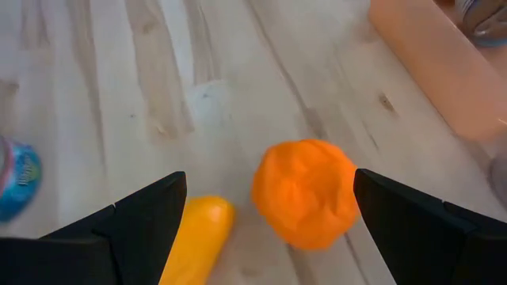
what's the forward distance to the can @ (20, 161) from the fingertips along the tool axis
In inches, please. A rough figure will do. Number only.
4

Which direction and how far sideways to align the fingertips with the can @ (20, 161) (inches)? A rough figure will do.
8 to the left

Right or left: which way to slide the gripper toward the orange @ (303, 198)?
right

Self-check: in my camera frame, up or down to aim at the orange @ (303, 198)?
down

